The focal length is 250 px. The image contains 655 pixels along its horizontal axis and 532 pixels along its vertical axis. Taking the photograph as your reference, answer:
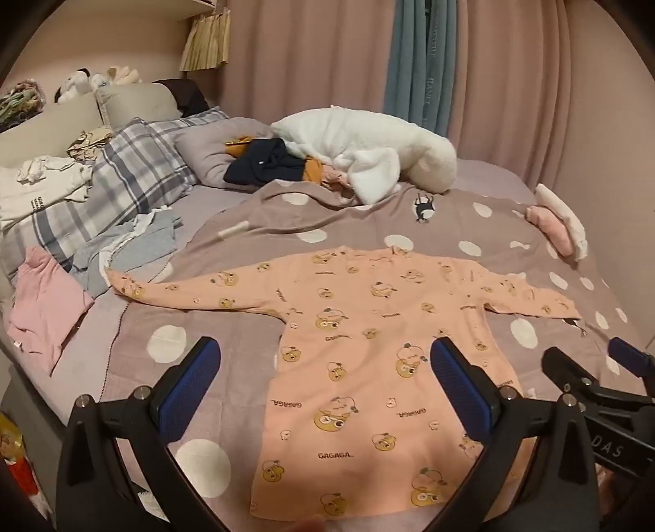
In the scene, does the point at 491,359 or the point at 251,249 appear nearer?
the point at 491,359

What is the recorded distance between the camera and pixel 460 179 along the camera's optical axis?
0.872m

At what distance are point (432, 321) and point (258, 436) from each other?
28.7 centimetres

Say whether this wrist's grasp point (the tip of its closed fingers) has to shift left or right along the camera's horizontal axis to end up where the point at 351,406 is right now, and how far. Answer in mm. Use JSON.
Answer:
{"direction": "right", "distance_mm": 25}

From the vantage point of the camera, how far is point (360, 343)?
1.031 ft

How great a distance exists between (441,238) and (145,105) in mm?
1234

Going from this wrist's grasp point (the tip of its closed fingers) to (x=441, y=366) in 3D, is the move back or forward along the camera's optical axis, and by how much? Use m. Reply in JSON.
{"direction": "back", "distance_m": 0.034}

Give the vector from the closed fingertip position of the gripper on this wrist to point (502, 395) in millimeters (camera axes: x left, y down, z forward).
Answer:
(-58, 7, -70)

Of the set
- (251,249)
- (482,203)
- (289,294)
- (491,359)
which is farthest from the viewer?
(482,203)

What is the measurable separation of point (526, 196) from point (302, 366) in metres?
1.243

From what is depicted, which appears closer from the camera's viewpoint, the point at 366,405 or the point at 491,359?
the point at 366,405

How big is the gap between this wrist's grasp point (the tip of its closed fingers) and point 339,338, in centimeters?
19.7

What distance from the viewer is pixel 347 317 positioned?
366 mm

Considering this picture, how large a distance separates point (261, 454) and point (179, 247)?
0.455 metres

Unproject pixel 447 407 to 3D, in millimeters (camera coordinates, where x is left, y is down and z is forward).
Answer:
(-144, 167, 244)

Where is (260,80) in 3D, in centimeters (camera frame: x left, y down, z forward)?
(39.3, -110.0, 112.8)

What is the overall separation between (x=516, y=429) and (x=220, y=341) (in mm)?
338

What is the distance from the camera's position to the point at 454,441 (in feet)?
0.677

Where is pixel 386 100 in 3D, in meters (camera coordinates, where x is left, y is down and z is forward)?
(-0.323, -0.931, 1.143)

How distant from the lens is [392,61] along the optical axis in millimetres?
989

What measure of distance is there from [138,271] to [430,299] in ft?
1.840

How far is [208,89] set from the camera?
1159 mm

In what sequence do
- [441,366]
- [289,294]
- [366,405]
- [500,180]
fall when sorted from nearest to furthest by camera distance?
[441,366]
[366,405]
[289,294]
[500,180]

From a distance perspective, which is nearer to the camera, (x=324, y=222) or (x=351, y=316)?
(x=351, y=316)

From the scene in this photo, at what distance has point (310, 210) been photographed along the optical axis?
23.60 inches

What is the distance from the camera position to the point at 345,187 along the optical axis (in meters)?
0.672

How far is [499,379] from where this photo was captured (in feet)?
0.869
